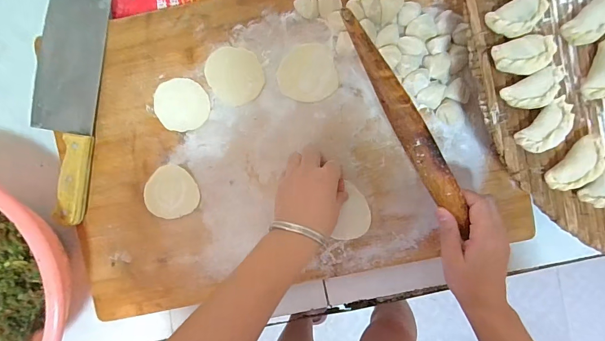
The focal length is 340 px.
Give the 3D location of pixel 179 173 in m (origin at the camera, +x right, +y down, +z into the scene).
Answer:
(-0.152, 0.004, 0.432)

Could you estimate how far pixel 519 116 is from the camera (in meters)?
0.313

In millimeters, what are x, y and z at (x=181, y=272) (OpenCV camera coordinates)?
(-153, 130, 439)

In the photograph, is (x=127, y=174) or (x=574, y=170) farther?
(x=127, y=174)

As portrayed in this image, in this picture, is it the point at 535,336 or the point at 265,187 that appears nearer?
the point at 265,187

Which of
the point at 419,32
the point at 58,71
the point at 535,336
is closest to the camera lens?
the point at 419,32

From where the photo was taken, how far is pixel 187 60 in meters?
0.431

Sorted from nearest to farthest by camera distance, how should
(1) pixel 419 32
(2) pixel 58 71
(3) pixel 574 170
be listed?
(3) pixel 574 170 < (1) pixel 419 32 < (2) pixel 58 71

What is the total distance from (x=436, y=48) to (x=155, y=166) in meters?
0.370

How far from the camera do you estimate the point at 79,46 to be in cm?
43.8

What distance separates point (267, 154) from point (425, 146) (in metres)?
0.193

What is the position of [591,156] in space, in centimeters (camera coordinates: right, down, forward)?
(25.8, -1.2, 29.0)

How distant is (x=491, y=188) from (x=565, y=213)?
0.105 meters

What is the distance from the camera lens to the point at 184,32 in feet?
1.415

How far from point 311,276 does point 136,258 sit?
0.223 meters

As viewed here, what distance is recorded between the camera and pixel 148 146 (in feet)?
1.432

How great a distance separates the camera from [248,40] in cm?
42.7

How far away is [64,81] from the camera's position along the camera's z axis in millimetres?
436

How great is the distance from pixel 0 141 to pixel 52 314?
250mm

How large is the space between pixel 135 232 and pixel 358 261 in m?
0.283

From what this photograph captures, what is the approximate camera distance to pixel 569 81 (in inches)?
12.17

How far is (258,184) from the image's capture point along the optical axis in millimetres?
429
